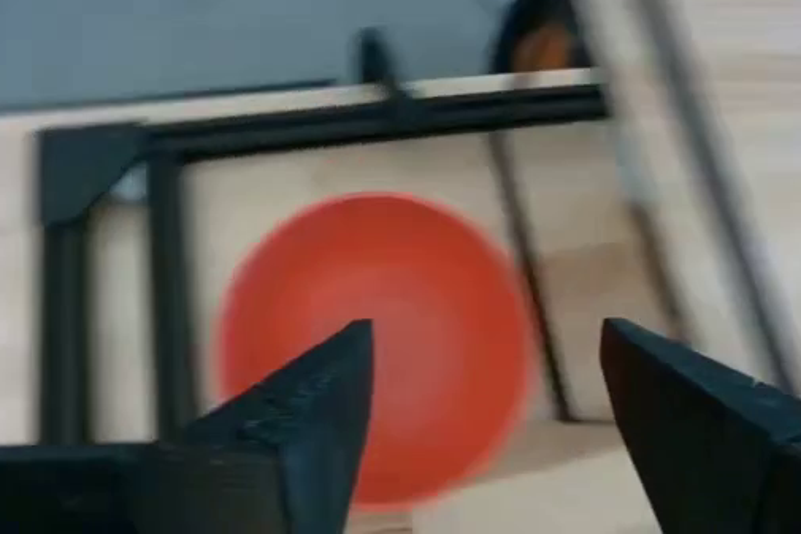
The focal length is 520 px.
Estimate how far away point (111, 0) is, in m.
1.32
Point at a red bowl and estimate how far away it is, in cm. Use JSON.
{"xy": [376, 257], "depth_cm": 31.4}
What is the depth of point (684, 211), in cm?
20.4
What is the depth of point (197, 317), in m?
0.30
